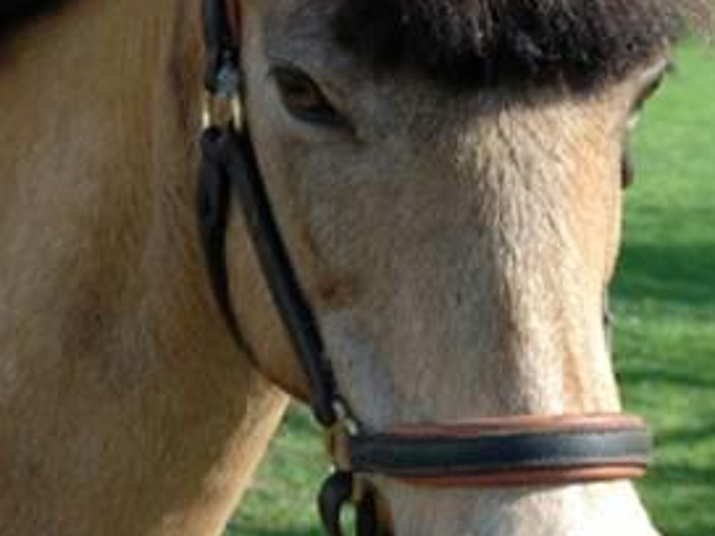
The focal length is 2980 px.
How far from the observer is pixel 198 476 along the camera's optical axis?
2.91m

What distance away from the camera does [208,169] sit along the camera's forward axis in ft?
8.84

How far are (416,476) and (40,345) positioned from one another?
589 mm

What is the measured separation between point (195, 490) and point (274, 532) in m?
5.60

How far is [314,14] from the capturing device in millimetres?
2592

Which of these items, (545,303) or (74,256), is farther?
(74,256)

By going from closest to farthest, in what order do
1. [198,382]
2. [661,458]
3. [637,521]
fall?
[637,521], [198,382], [661,458]

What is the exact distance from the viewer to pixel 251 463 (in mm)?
2987

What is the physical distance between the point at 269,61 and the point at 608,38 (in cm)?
30

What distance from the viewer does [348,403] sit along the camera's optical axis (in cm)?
258

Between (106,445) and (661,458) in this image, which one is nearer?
(106,445)

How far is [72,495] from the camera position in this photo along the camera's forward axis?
2.92m

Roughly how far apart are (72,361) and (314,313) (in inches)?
15.1

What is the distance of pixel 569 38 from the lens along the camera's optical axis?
252cm

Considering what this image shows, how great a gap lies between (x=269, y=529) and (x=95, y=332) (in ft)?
18.6

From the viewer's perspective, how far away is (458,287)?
8.10 feet

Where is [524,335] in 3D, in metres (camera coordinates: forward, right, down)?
(2.45, 0.14, 0.06)

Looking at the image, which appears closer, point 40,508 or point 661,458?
point 40,508

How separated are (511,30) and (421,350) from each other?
0.28 meters

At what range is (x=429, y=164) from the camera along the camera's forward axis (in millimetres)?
2504

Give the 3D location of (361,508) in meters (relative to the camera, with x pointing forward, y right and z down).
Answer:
(2.64, 0.00, 0.21)

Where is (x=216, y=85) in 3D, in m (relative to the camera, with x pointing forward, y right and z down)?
(2.68, -0.13, -0.16)

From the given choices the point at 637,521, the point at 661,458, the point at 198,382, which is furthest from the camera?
the point at 661,458
